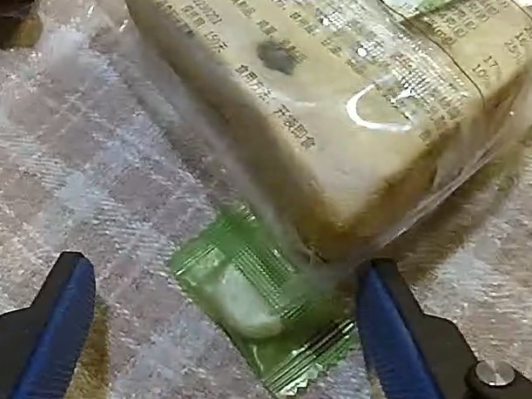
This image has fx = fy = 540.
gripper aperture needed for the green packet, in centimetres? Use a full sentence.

In reality, the green packet is 2.3 centimeters wide.

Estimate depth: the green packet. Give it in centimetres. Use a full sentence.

The distance from the camera to the green packet is 12.0 centimeters.

